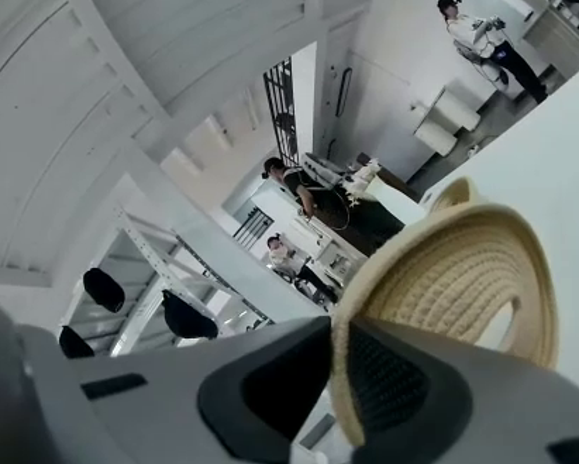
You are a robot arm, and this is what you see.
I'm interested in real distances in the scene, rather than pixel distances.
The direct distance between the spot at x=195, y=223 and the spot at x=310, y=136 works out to 11.2 feet.
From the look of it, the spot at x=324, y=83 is 10.7 feet from the camera.
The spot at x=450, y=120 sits 8.0 feet from the camera.
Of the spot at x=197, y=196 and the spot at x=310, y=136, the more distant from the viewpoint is the spot at x=197, y=196.
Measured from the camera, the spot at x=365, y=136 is 14.4 feet away.
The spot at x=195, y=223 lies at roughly 4.6 feet from the camera.
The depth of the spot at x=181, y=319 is 2.6 feet.
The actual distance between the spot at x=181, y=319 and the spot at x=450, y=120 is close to 12.8 feet.
